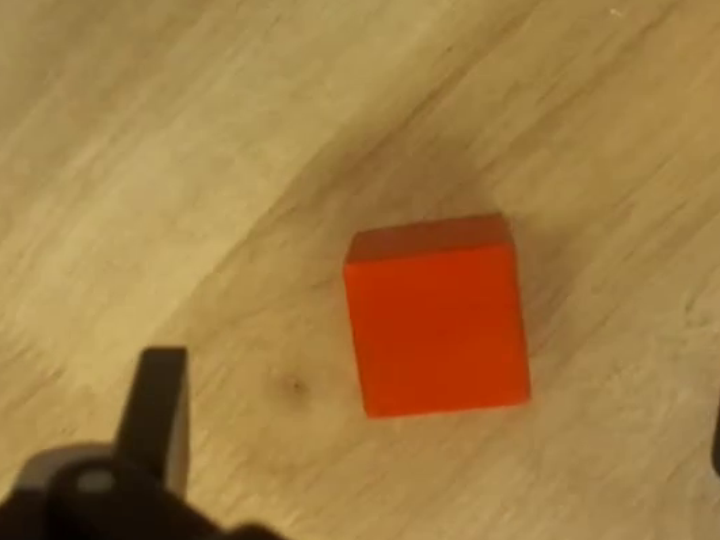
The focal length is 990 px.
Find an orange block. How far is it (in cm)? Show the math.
Pixel: (440, 333)
Edge pixels: (351, 328), (521, 307)
Span in the image = sqrt((521 - 351)^2 + (328 - 307)^2) = 171 px
Physical span ≈ 3.2 cm
Distance = focal length * physical span / span in the image = 990 * 3.2 / 171 = 18.5 cm
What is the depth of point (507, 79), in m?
0.204
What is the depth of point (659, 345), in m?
0.212
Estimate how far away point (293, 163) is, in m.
0.215
